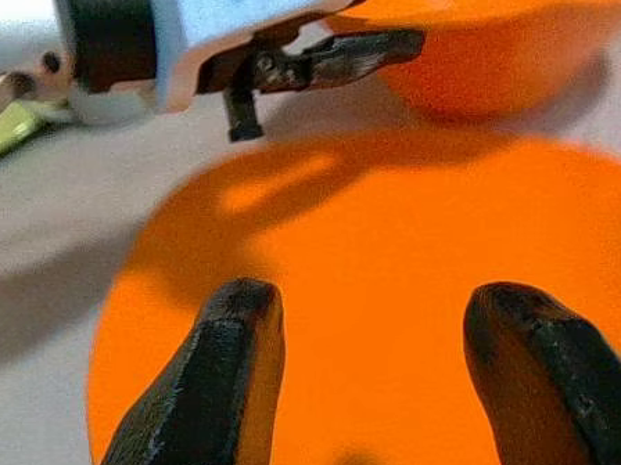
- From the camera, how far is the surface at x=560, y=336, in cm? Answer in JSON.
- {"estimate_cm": 7.2}
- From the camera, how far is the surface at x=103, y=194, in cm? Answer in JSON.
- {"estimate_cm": 32.3}
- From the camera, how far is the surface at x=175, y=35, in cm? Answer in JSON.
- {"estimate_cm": 14.9}
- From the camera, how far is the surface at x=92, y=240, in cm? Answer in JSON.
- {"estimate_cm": 28.7}
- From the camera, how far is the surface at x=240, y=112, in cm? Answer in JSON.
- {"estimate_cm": 18.7}
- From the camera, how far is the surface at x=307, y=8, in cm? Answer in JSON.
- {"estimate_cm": 13.1}
